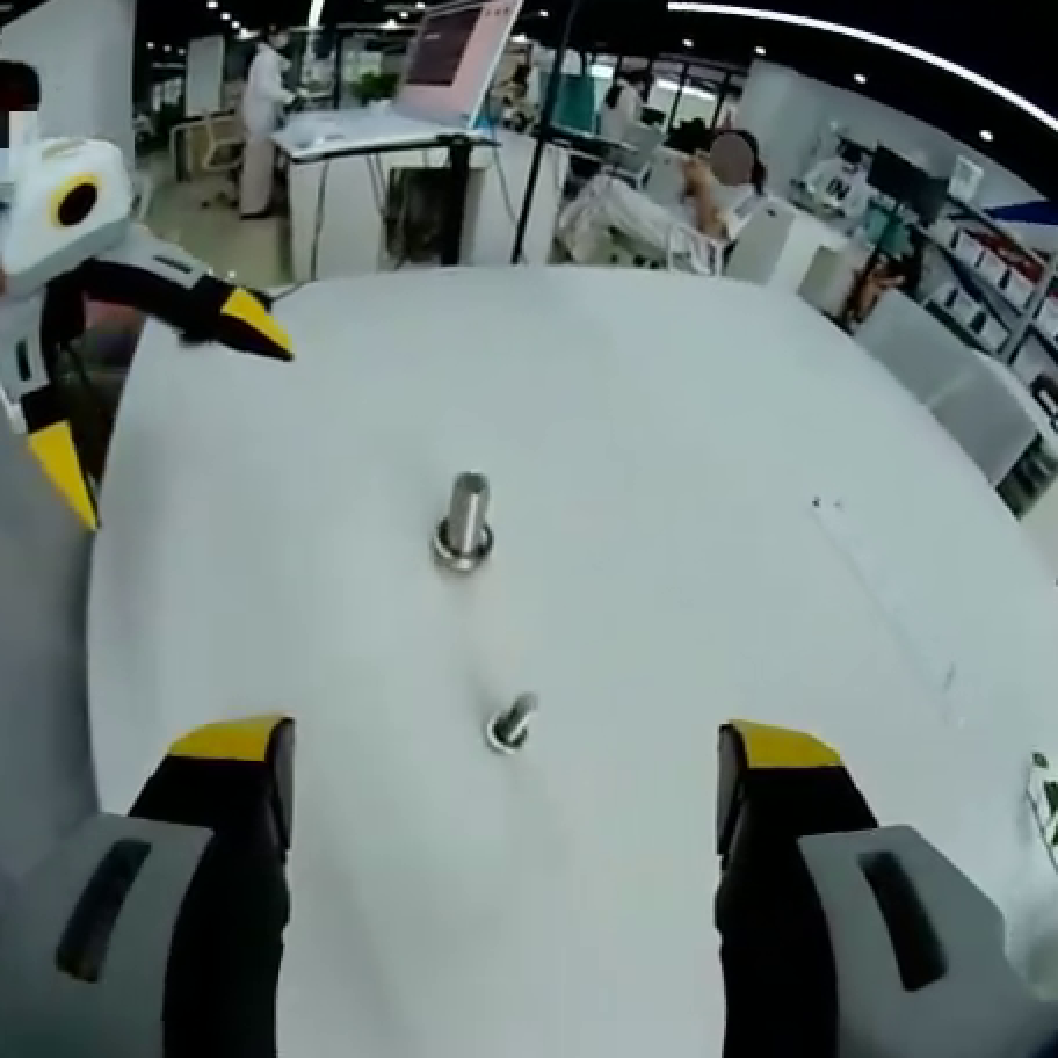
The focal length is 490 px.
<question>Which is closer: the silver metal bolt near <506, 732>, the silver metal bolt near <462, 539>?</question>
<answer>silver metal bolt near <506, 732></answer>
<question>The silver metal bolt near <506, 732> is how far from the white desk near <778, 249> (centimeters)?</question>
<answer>331.6</answer>
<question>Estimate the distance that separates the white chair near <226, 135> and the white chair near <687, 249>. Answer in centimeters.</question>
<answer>364.6</answer>
